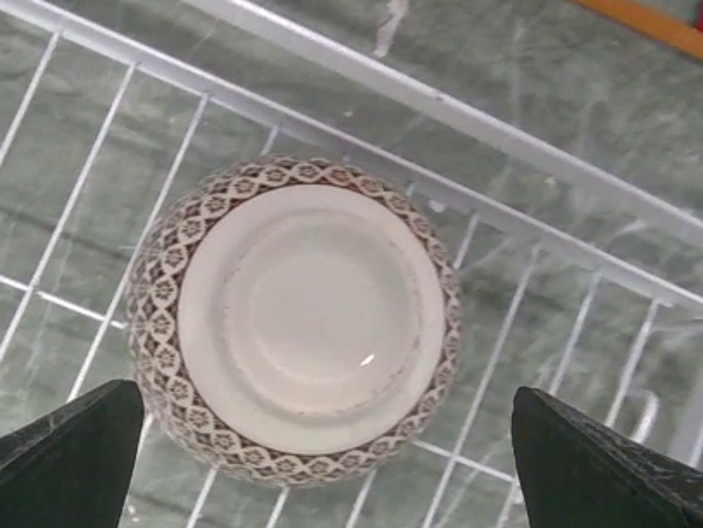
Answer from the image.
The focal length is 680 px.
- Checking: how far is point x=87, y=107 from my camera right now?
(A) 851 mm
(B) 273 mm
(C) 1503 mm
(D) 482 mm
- B
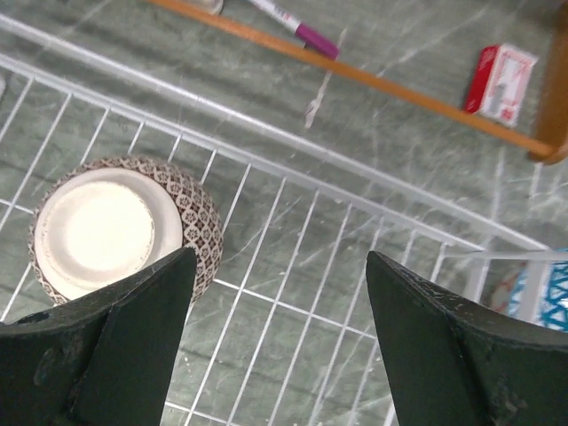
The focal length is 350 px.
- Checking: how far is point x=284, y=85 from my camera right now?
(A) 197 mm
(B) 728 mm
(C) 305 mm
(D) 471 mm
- C
